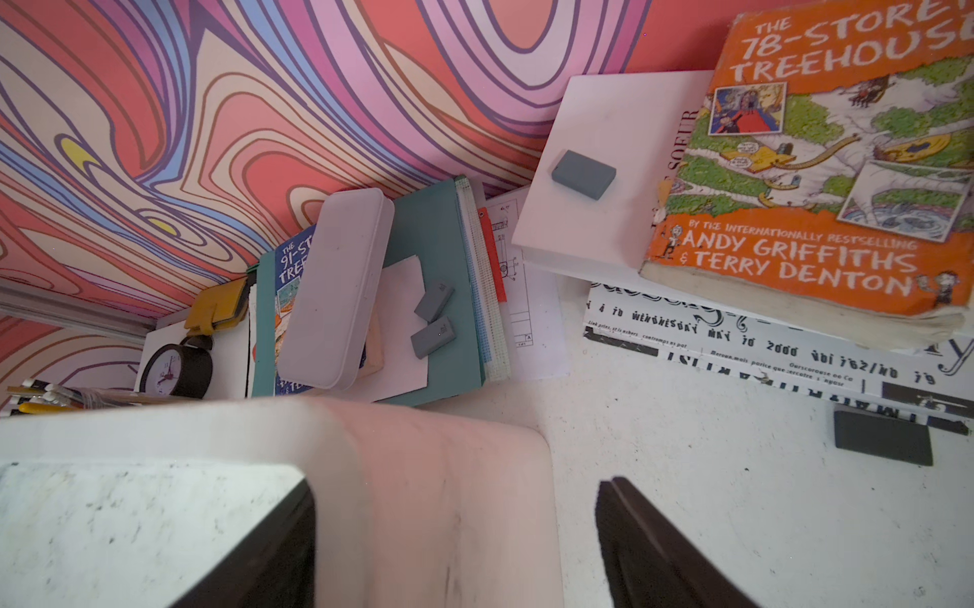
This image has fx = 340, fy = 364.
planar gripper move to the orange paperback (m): 0.19 to the right, then 0.05 up
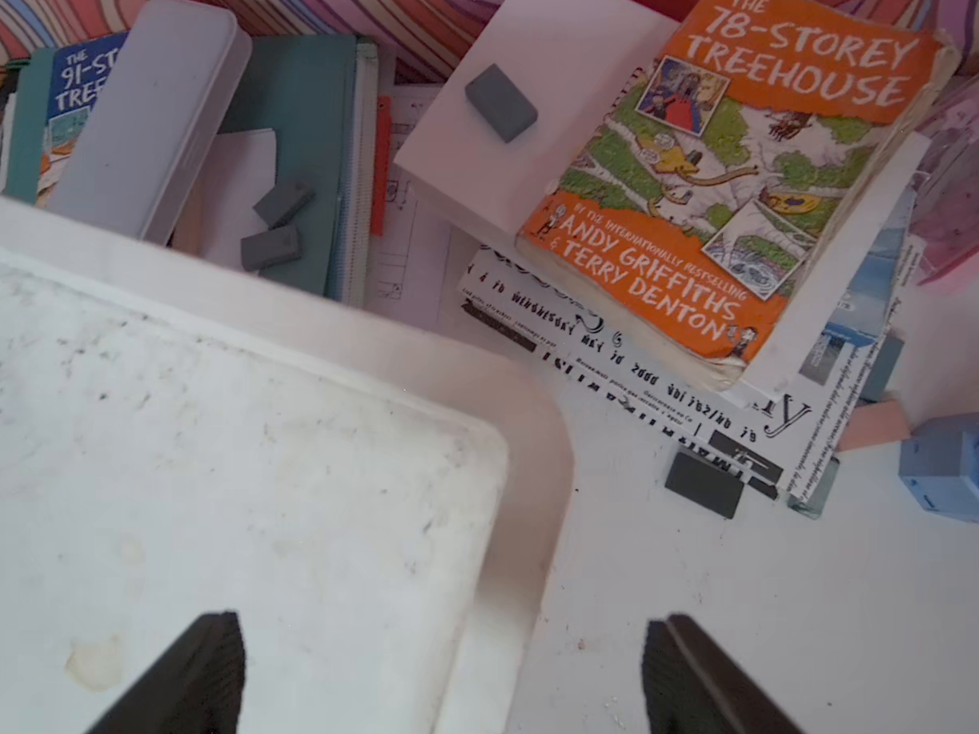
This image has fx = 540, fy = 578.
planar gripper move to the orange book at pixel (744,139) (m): 0.15 to the right, then 0.05 up
